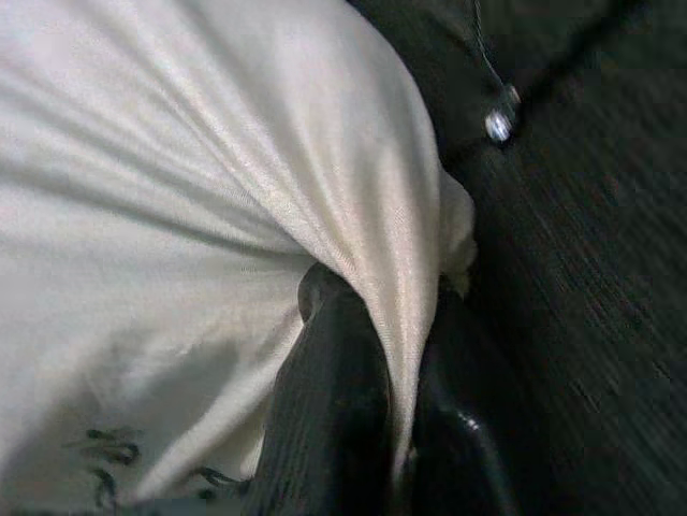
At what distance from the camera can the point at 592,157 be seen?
101 mm

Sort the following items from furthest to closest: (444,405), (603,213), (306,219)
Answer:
1. (603,213)
2. (306,219)
3. (444,405)

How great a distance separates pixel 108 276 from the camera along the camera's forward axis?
4.01 inches

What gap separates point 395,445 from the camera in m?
0.061

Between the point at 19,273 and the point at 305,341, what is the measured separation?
82 mm

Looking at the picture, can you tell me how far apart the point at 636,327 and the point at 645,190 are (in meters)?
0.029

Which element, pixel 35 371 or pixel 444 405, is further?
pixel 35 371

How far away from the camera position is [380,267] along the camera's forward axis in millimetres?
69

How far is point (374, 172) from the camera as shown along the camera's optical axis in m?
0.077

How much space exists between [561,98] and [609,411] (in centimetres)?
7.6

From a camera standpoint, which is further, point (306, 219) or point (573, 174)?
point (573, 174)

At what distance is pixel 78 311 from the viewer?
10.1cm

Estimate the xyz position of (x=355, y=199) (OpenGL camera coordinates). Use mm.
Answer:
(2, 9, -75)

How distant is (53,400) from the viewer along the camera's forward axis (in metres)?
0.099

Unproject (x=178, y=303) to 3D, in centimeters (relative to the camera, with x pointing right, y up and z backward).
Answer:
(-3.8, -1.2, -10.0)

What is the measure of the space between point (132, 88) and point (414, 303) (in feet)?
0.279

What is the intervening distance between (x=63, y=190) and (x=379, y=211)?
0.269 ft

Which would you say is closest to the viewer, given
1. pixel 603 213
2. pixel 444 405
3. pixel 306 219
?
pixel 444 405

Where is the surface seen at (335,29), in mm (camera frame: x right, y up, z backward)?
(-2, 49, -95)

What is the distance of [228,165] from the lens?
0.288 feet

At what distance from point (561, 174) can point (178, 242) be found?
0.095 meters

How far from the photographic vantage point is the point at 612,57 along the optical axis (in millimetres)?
96

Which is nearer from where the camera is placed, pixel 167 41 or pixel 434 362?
pixel 434 362
